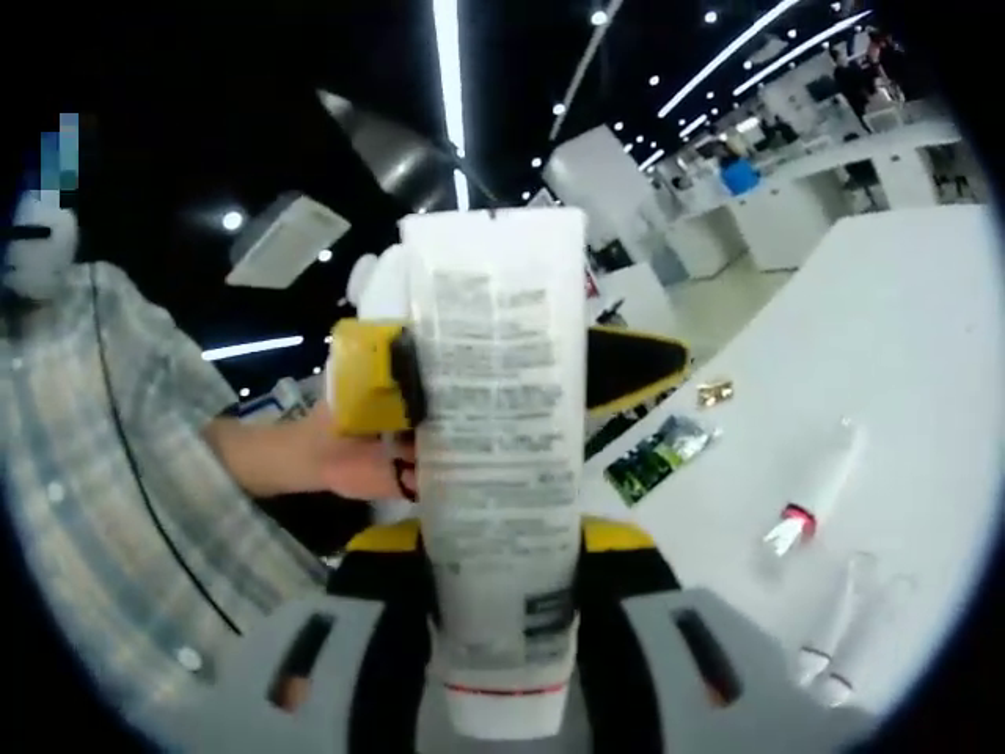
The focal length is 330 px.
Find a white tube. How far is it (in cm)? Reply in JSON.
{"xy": [495, 457], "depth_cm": 7.8}
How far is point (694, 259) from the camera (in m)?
3.032
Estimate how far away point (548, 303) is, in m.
0.076
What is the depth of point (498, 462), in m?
0.078
